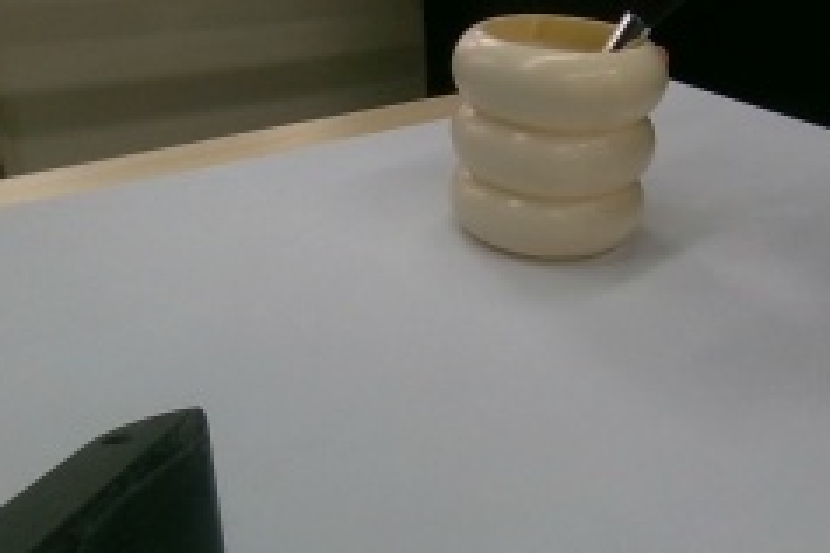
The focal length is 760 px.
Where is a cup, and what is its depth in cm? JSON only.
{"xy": [551, 127], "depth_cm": 34.1}
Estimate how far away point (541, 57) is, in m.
0.328
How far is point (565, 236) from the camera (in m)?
0.368
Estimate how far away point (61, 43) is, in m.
1.343
